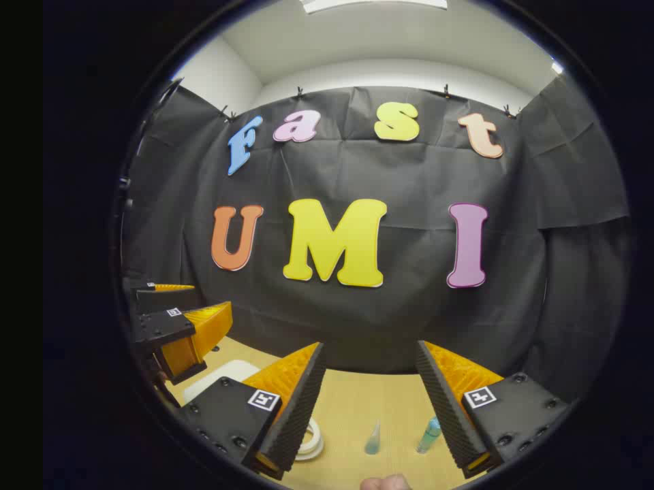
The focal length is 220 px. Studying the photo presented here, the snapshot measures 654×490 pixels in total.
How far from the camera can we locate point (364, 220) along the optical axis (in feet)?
2.412

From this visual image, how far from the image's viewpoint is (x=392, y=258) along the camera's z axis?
2.286 ft

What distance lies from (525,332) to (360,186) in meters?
0.907

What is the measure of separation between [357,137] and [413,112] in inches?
11.42

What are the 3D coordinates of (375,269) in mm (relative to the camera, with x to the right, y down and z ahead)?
(154, 89, 705)

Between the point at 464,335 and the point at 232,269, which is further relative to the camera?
the point at 232,269

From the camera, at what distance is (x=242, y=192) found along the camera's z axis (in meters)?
0.928

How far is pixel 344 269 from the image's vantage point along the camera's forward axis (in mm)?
733

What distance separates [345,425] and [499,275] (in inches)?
28.63

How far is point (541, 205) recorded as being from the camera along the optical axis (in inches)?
22.68

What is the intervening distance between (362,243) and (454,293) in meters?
0.361

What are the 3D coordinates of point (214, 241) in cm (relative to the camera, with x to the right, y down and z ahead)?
(-51.4, -3.1, 92.4)

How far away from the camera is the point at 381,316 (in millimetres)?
681

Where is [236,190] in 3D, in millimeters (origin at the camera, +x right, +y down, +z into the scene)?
(-424, -286, 946)

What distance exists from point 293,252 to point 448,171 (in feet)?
2.124

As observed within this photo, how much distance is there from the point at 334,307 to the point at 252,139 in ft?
3.179

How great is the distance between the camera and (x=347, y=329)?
71.5 cm

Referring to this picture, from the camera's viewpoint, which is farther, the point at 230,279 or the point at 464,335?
the point at 230,279

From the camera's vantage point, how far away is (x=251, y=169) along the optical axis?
935 mm

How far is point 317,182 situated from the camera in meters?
0.804
